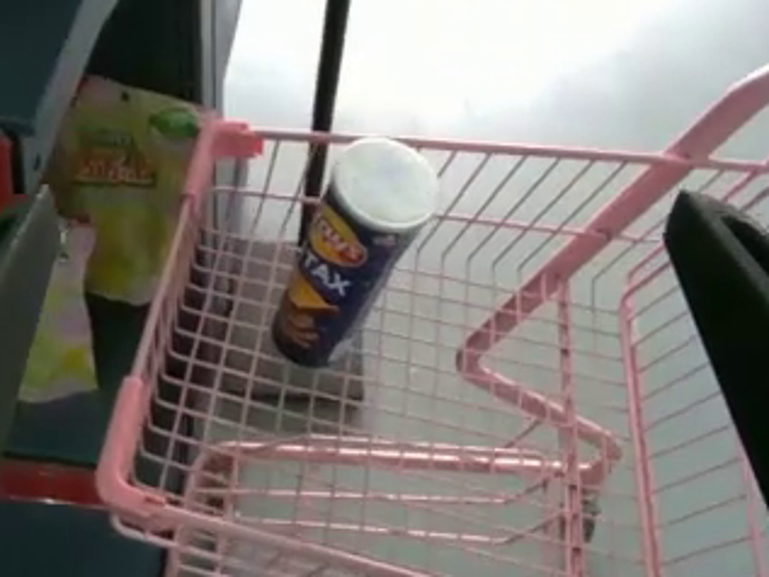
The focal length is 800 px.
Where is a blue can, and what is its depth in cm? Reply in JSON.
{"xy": [379, 197], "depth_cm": 48.0}
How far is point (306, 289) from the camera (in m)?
0.56
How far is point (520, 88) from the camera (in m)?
1.79
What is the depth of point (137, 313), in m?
0.74
